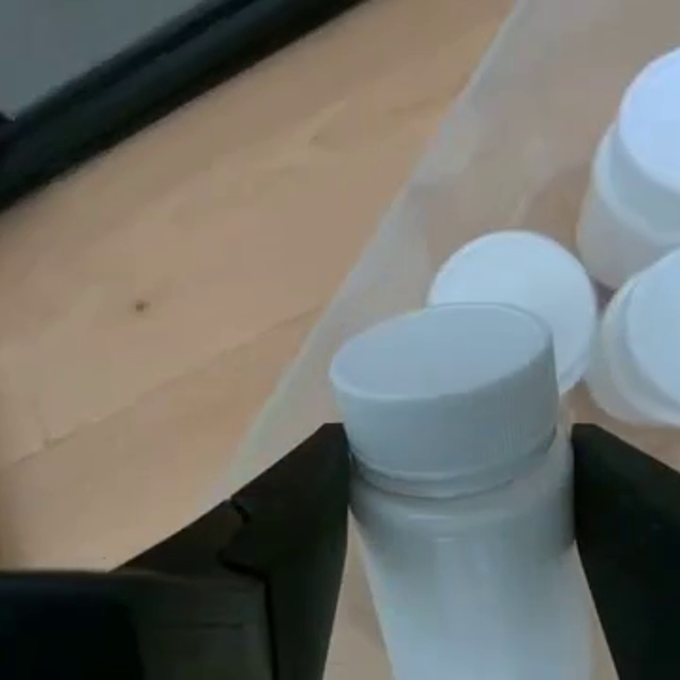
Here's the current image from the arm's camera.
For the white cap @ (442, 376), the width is 3.3cm.
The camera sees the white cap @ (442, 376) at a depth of 9.3cm.
